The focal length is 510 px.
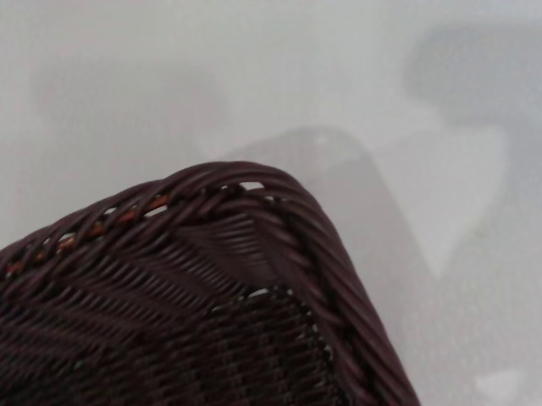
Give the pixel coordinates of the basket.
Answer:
[211,279]

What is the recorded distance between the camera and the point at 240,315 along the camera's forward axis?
246mm
